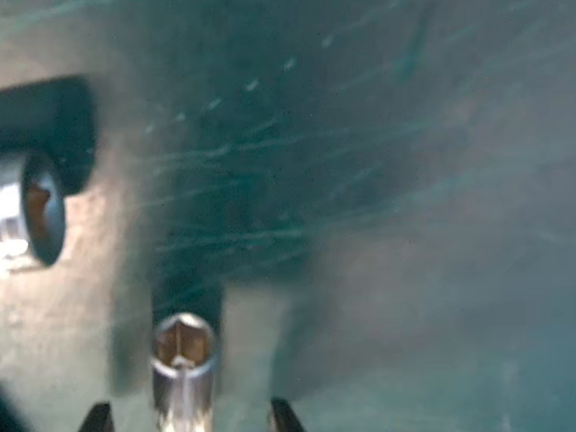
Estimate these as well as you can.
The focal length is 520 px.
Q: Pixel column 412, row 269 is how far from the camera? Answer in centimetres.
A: 9.2
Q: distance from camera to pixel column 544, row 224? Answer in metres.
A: 0.090
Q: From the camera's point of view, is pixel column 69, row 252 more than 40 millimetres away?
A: yes
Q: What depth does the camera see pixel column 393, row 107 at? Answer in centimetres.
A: 7.5
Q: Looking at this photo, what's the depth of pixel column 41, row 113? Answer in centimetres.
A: 6.7
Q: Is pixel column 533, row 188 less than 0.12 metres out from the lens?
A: yes
